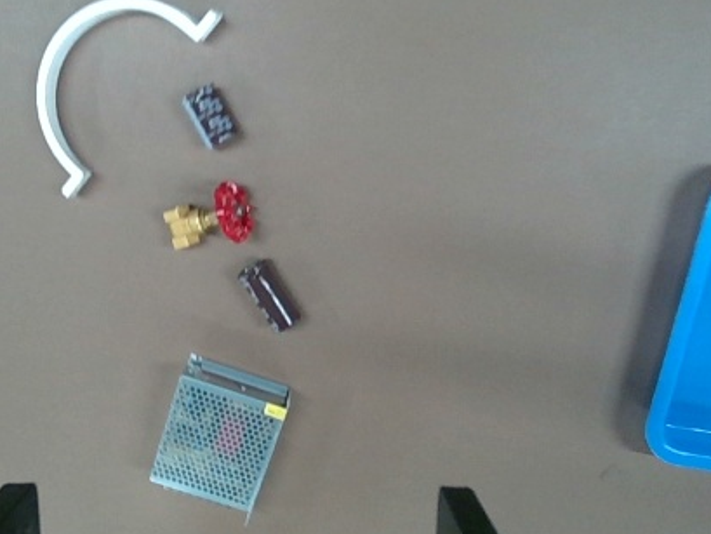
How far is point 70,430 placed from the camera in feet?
2.041

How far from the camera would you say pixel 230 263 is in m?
0.596

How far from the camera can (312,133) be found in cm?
57.6

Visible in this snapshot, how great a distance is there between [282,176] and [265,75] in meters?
0.086

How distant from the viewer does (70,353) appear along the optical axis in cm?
60.6

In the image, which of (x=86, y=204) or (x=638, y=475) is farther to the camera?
(x=638, y=475)

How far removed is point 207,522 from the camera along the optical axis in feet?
2.127

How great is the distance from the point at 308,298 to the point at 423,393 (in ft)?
0.455

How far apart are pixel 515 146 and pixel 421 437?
27.5cm

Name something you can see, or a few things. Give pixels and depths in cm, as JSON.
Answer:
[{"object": "capacitor", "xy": [266, 294], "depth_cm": 57.8}]

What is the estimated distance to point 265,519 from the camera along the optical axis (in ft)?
2.132

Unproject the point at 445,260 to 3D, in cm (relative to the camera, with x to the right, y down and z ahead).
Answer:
(7.8, -0.6, 60.4)

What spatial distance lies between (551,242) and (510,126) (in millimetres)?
108

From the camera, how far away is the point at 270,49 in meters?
0.559

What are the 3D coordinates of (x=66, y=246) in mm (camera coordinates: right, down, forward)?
(-261, -19, 585)

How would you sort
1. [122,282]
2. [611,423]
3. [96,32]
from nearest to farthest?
[96,32], [122,282], [611,423]

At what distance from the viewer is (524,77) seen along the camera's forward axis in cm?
57.5

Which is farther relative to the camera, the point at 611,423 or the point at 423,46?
the point at 611,423
